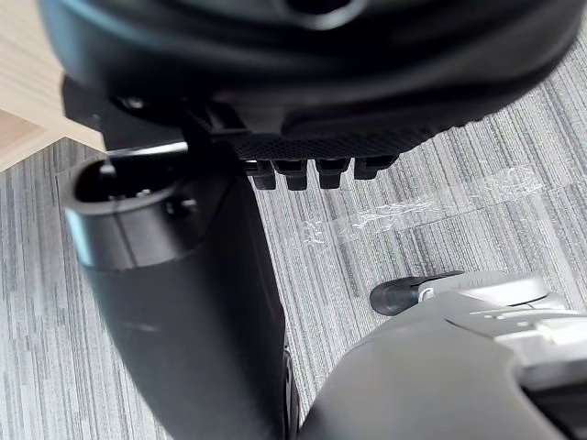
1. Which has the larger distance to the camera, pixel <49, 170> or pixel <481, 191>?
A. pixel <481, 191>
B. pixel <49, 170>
B
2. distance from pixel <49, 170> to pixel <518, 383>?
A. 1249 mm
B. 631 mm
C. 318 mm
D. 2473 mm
A
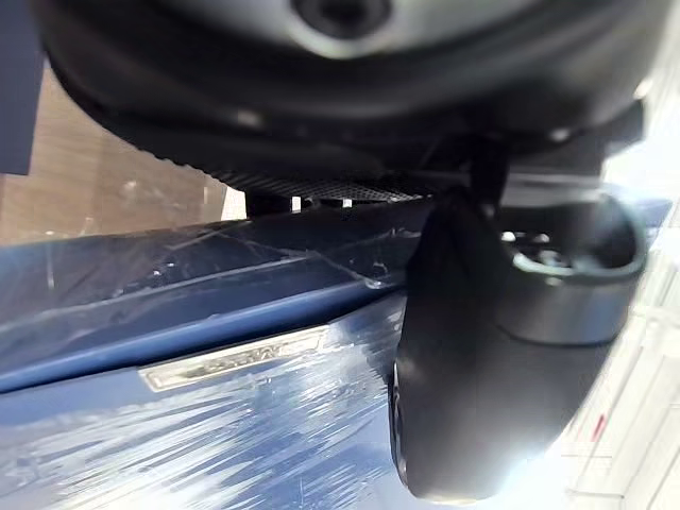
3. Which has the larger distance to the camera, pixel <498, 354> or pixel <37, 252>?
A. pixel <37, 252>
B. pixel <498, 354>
A
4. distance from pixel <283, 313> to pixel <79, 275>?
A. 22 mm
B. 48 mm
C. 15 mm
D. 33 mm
B
